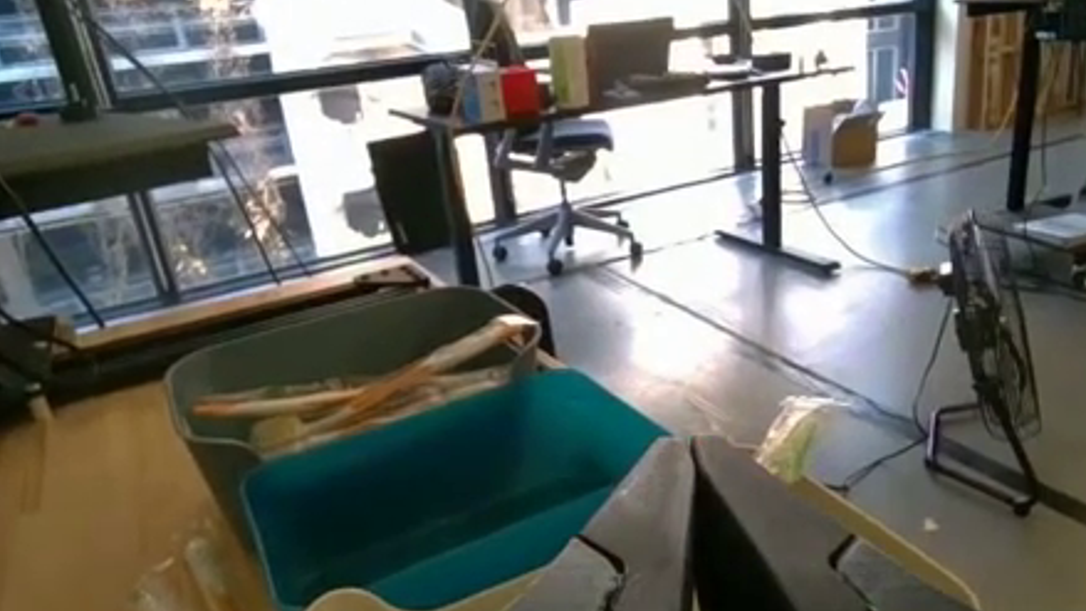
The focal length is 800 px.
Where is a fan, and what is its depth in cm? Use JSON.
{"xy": [980, 280], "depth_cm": 178.4}
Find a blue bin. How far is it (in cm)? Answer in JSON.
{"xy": [414, 513], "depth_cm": 43.5}
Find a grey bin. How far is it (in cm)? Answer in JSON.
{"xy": [364, 340], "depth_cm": 54.3}
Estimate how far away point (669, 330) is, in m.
2.773
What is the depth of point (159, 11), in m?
3.082
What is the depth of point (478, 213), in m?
3.709
